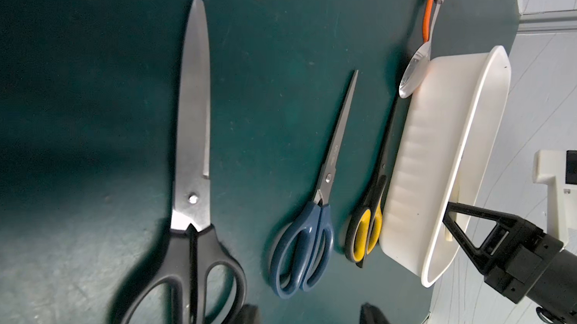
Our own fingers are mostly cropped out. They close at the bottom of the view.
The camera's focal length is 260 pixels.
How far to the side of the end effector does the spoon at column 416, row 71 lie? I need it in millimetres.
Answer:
101 mm to the right
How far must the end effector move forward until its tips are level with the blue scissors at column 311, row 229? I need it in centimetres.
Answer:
about 9.2 cm
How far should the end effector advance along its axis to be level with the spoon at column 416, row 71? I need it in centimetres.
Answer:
about 20.1 cm
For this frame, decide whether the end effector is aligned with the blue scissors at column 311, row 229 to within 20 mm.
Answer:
no
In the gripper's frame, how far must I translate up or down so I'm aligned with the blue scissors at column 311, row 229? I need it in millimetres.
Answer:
32 mm down
